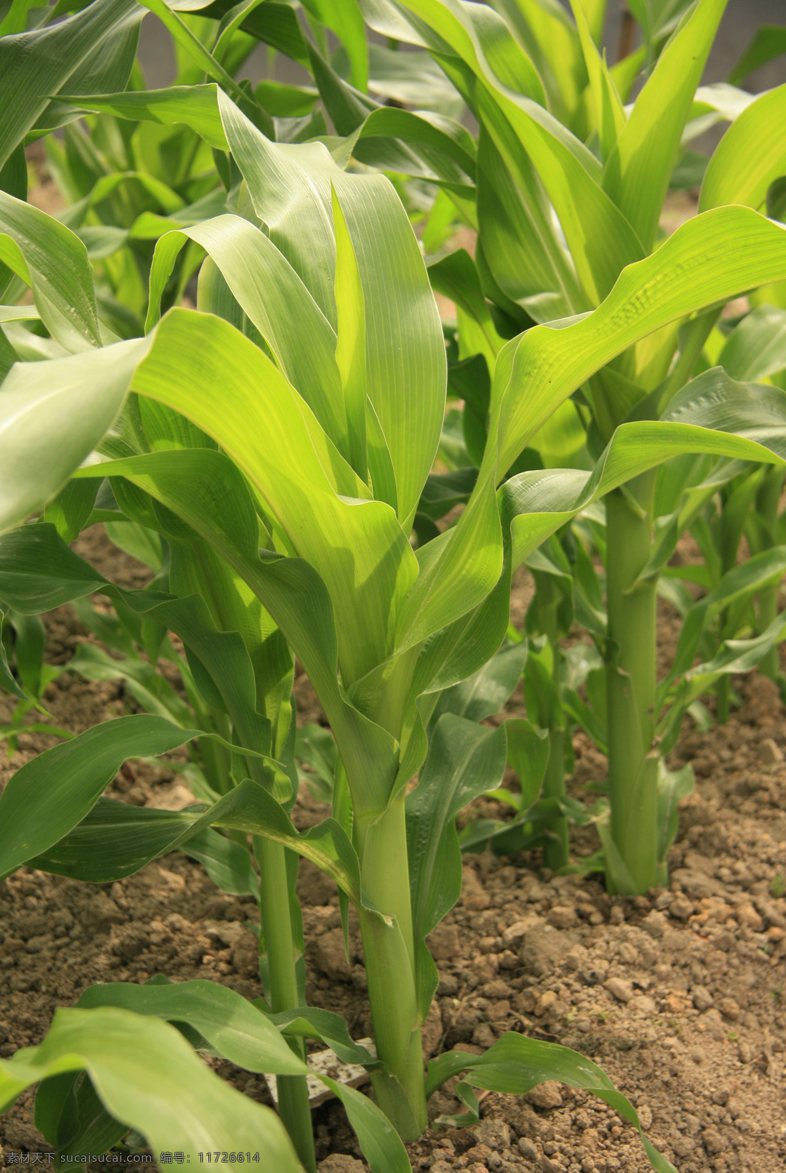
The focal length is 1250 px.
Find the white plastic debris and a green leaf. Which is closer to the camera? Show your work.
White plastic debris: pixel (330, 1070), depth ≈ 70.2 cm
Green leaf: pixel (291, 440), depth ≈ 50.7 cm
Depths: 50.7 < 70.2
Closer: green leaf
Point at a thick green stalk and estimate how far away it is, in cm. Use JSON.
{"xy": [630, 685], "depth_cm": 80.4}
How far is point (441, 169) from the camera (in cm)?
78.3
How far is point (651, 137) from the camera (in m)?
0.696
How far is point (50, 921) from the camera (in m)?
0.807
